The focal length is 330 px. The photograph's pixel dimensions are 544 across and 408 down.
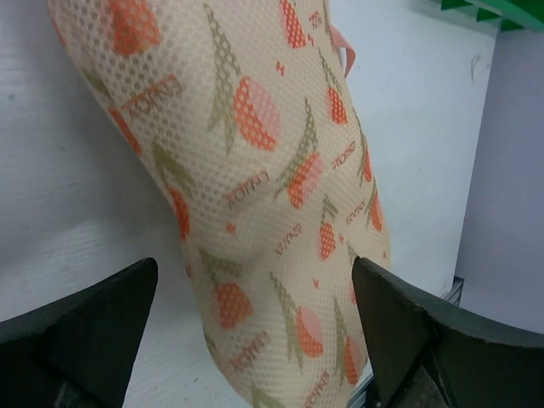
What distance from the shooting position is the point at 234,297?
0.490 feet

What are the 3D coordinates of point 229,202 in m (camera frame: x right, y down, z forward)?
(-0.020, -0.002, 0.139)

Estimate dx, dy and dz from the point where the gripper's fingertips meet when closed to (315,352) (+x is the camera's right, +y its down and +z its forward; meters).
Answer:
(0.028, 0.052, 0.024)

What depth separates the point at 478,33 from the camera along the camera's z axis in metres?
0.501

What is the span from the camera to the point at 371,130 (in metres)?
0.345

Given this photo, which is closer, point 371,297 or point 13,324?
point 13,324

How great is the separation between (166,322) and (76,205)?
97 millimetres

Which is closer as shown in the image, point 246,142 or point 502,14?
point 246,142

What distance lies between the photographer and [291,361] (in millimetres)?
160

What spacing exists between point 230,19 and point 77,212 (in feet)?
0.389

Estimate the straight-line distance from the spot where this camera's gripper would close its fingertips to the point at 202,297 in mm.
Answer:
32

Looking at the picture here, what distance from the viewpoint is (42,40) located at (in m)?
0.143

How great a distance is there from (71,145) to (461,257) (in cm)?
78.3

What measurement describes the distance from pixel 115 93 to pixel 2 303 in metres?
0.116

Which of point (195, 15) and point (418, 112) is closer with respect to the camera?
point (195, 15)

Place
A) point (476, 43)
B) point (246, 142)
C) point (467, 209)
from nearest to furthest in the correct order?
point (246, 142), point (476, 43), point (467, 209)

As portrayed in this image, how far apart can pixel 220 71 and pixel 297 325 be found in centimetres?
12.2

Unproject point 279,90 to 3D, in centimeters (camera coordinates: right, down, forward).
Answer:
(0.1, -5.3, 15.0)

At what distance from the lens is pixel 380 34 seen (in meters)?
0.319

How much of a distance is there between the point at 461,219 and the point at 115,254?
65.2cm

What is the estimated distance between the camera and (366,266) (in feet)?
0.425

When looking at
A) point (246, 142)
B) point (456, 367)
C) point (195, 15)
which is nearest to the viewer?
point (456, 367)

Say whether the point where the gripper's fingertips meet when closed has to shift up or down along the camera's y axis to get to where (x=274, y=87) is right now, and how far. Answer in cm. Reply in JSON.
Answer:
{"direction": "up", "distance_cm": 7.7}

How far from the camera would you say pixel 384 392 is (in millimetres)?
109

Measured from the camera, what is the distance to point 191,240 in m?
0.145

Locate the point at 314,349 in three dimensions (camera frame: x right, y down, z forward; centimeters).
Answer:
(1.9, 7.4, 17.2)

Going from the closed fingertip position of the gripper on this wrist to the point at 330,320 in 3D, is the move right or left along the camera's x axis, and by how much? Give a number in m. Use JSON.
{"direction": "right", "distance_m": 0.038}
